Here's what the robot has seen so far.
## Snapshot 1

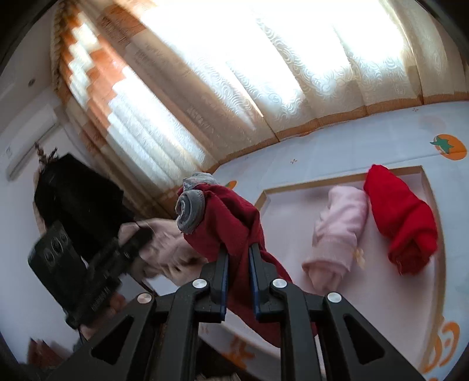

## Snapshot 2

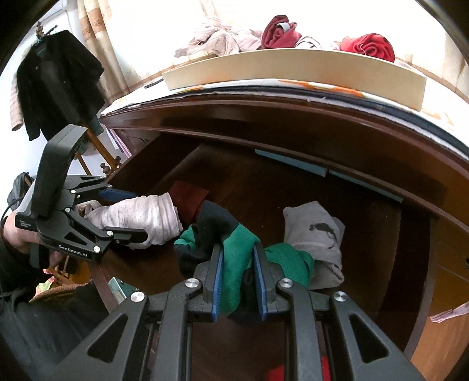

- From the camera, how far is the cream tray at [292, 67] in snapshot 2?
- Along the camera's viewing axis, the cream tray at [292, 67] in snapshot 2 is 4.3 in out.
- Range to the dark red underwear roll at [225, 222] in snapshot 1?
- The estimated depth of the dark red underwear roll at [225, 222] in snapshot 1 from the camera is 4.0 in.
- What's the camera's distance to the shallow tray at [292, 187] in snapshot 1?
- The estimated depth of the shallow tray at [292, 187] in snapshot 1 from the camera is 12.3 in.
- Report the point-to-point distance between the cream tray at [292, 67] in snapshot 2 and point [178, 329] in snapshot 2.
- A straight line from the cream tray at [292, 67] in snapshot 2 to point [178, 329] in snapshot 2 would be 6.9 in long.
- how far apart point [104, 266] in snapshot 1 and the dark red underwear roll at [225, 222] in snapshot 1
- The actual distance between point [104, 266] in snapshot 1 and the dark red underwear roll at [225, 222] in snapshot 1 is close to 5.9 in.
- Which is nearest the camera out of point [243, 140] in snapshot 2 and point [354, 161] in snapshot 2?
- In the comparison between point [243, 140] in snapshot 2 and point [354, 161] in snapshot 2, the closer to the camera is point [354, 161] in snapshot 2.
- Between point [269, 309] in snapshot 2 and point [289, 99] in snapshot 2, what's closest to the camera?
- Of point [289, 99] in snapshot 2 and point [269, 309] in snapshot 2, the one nearer the lens is point [269, 309] in snapshot 2.
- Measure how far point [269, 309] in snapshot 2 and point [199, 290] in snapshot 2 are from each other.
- The Euclidean distance from point [269, 309] in snapshot 2 to point [199, 290] in snapshot 2 measures 1.3 in.
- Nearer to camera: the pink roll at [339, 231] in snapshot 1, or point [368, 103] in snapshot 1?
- Comparing how far the pink roll at [339, 231] in snapshot 1 and point [368, 103] in snapshot 1 are from the camera, the nearer is the pink roll at [339, 231] in snapshot 1.
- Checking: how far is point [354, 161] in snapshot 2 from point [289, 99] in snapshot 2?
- The real-world distance between point [354, 161] in snapshot 2 and point [289, 99] in snapshot 2 is approximately 2.5 in.
